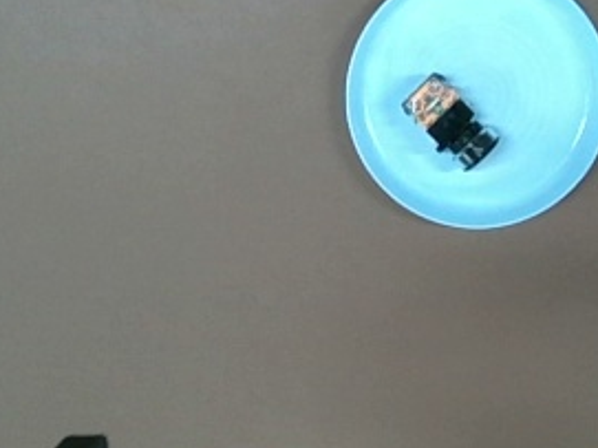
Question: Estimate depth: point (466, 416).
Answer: 0.65 meters.

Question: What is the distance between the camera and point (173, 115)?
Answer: 0.63 meters.

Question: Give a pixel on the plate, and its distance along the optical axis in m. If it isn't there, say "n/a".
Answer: (552, 56), 0.58 meters

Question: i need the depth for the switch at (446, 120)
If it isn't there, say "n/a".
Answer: 0.57 meters.

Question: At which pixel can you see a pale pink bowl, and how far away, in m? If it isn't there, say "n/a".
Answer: n/a

